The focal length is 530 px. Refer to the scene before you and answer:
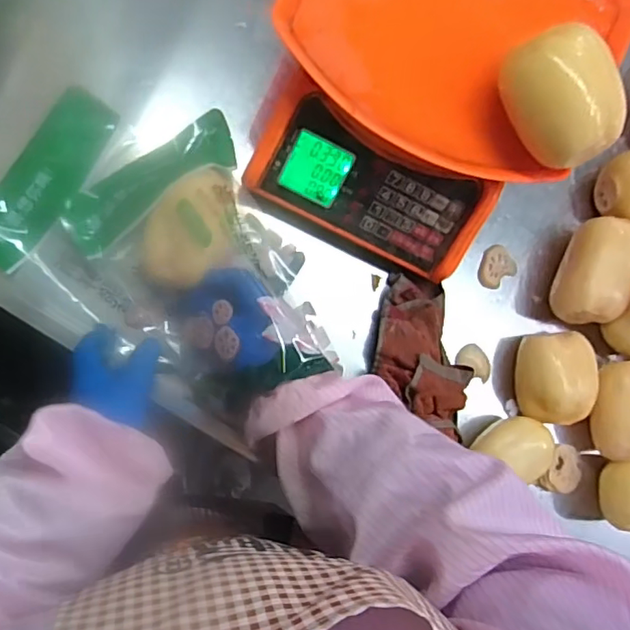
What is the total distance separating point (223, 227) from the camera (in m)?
0.494

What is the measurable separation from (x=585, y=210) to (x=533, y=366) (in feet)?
0.626

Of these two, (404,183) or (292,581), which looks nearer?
(292,581)

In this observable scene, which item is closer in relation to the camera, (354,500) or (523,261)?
(354,500)

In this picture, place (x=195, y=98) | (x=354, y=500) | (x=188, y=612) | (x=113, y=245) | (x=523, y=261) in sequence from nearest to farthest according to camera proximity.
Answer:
(x=188, y=612) < (x=354, y=500) < (x=113, y=245) < (x=523, y=261) < (x=195, y=98)

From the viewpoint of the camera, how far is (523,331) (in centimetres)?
65.8

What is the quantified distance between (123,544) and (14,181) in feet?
1.233

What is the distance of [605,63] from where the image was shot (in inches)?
18.43

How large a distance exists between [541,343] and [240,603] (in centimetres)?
46.5

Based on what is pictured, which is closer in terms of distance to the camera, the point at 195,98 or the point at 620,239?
the point at 620,239

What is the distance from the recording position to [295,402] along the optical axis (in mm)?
436

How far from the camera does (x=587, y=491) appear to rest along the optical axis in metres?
0.634

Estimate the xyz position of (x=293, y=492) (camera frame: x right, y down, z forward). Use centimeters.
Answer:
(-2.0, 15.5, 44.4)

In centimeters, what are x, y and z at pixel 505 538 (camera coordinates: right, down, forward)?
(11.6, 14.0, 33.3)

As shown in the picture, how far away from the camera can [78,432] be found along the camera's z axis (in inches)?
14.52

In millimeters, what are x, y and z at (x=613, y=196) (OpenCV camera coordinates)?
(303, -116, 637)

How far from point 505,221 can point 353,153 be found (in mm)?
206

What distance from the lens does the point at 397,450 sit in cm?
41.0

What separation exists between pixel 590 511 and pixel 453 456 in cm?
32.6

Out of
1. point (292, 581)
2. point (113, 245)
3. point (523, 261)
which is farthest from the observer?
point (523, 261)

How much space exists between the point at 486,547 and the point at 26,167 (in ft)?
1.738

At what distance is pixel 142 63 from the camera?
148.8 cm

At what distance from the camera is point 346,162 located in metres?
0.547
